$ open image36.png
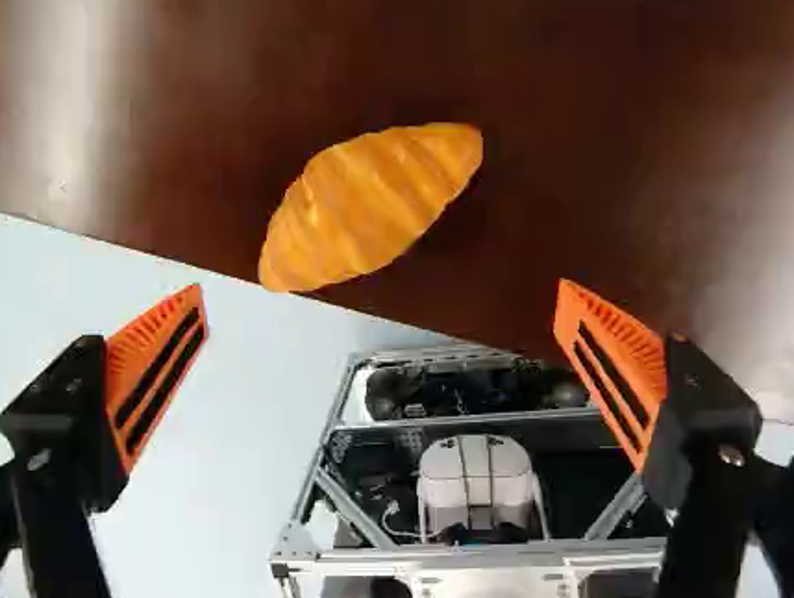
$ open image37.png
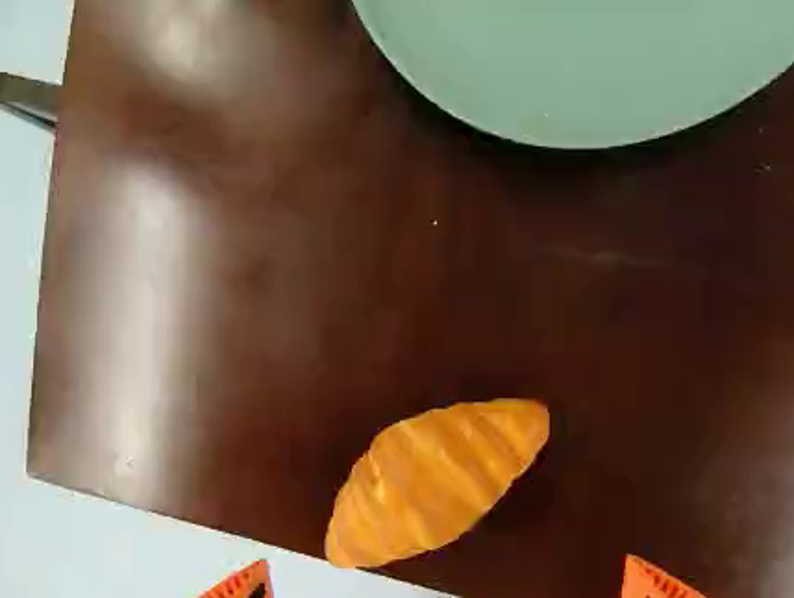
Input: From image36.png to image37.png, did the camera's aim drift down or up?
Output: Up
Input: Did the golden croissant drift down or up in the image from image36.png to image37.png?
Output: Down
